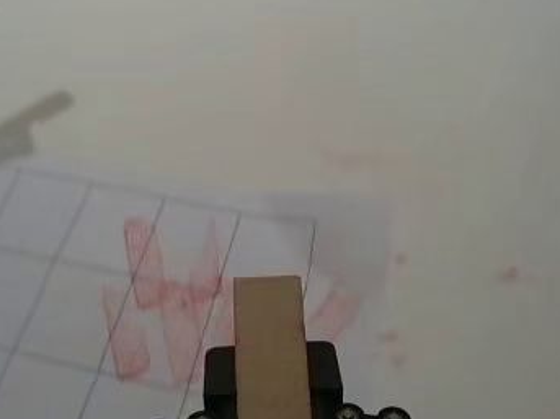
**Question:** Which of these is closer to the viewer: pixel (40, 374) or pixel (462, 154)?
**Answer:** Pixel (40, 374).

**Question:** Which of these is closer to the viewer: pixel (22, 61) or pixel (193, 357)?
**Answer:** Pixel (193, 357).

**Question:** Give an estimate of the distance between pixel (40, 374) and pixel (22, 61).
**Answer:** 15.5 cm.

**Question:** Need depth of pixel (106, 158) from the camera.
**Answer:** 28.1 cm.

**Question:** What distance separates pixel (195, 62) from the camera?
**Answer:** 31.2 cm.

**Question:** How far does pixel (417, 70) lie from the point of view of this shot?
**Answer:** 32.2 cm.

